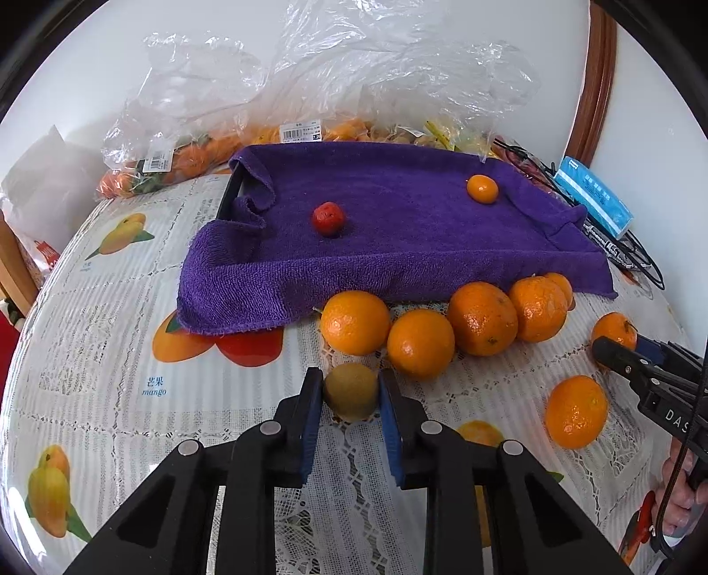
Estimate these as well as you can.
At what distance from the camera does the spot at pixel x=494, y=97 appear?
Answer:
211 mm.
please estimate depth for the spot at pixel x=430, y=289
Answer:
143 mm.
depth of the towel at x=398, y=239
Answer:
198 mm.
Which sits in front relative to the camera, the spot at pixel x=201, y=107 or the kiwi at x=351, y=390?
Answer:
The kiwi at x=351, y=390.
